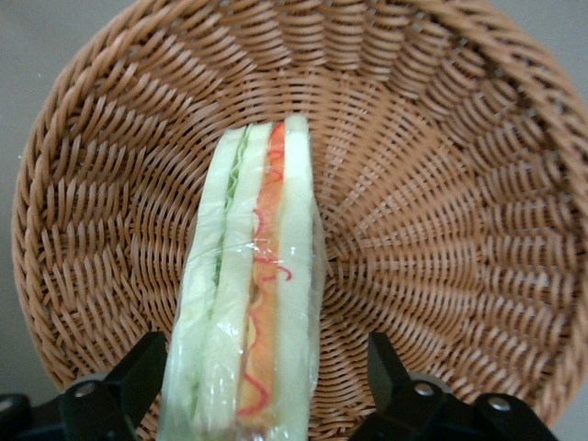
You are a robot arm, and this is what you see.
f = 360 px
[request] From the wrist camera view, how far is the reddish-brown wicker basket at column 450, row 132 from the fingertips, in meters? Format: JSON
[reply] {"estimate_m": 0.144}
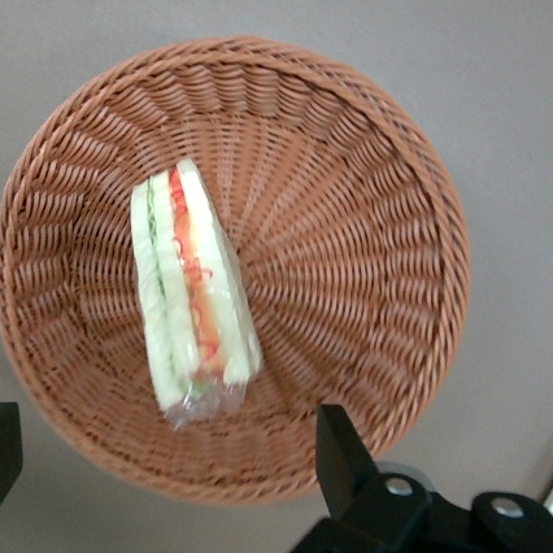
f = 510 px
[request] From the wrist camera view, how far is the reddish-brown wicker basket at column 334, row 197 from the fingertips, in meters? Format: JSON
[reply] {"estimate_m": 0.215}
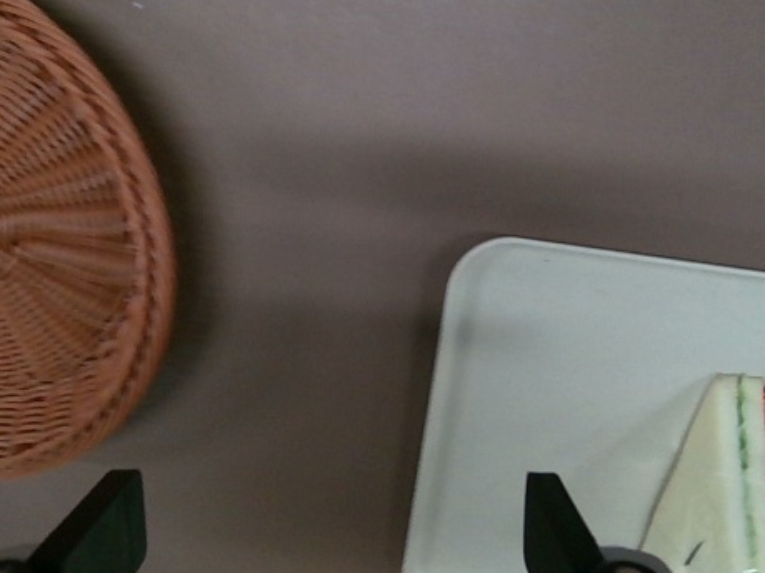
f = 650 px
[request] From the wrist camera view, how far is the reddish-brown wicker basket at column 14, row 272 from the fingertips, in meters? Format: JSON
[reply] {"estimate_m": 0.304}
